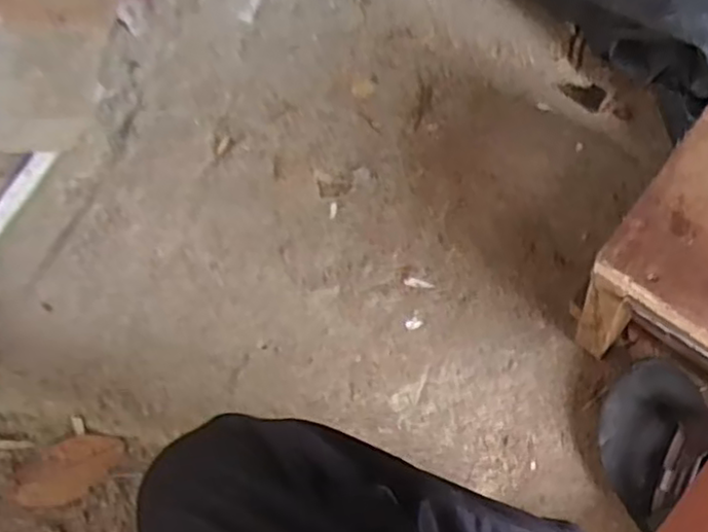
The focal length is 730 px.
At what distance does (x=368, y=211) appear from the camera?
788 millimetres

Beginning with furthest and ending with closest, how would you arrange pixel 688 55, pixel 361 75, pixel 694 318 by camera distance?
pixel 361 75
pixel 688 55
pixel 694 318

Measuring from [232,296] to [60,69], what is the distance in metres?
0.31

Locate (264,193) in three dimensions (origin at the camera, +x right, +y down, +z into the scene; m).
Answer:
(-0.081, -0.066, 0.816)

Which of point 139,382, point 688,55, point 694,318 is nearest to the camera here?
point 694,318

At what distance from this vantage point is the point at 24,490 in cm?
78.7

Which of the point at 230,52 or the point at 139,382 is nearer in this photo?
the point at 139,382

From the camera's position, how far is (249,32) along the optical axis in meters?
0.89

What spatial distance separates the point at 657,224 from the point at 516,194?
267 mm

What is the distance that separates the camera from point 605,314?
55.5 cm

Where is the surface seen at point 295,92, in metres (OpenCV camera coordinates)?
(-0.049, -0.173, 0.849)

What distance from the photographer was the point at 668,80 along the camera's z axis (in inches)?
28.65

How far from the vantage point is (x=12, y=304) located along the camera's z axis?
0.82 metres

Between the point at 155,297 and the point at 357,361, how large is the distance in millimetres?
209

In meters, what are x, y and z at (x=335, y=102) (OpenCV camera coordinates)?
(-0.009, -0.164, 0.838)

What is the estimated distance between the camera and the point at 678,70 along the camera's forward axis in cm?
71.8

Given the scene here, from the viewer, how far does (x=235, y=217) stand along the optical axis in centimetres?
81.3

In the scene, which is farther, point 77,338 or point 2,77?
point 2,77

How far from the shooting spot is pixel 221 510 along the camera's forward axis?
41.6 centimetres

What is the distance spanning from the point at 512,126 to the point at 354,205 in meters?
0.18

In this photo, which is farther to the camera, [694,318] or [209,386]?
[209,386]

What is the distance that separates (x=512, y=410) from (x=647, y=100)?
35.4 cm

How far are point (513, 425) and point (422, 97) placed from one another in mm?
368
